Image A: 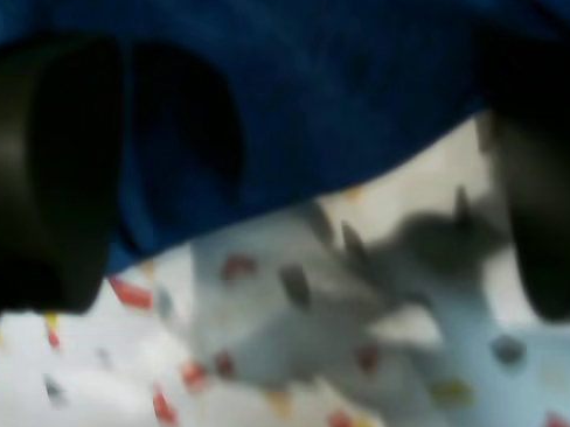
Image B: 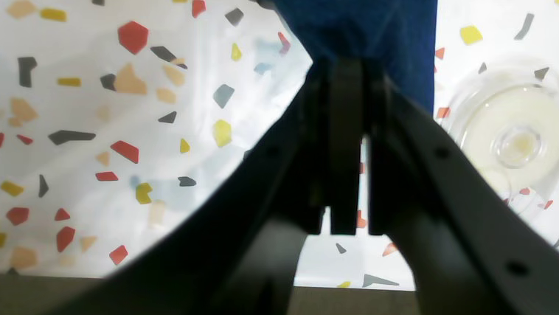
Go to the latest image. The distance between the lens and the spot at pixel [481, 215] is 0.06 meters.
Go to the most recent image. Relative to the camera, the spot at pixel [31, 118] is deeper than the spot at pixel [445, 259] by 0.15 meters.
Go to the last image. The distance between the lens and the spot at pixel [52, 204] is 0.24 meters.
